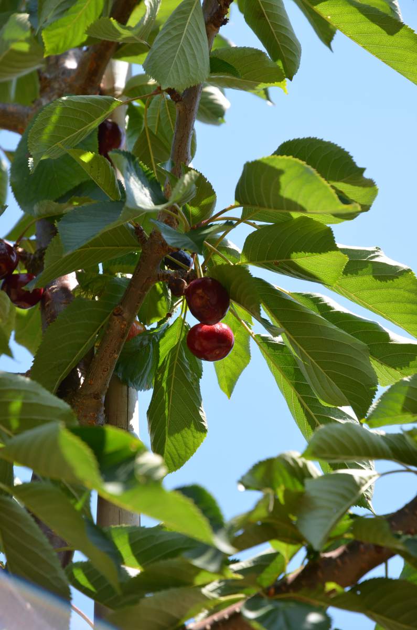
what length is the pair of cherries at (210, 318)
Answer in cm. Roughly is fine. The real-world length of the pair of cherries at (210, 318) comes to approximately 4 cm.
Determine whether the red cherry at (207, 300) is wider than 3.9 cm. no
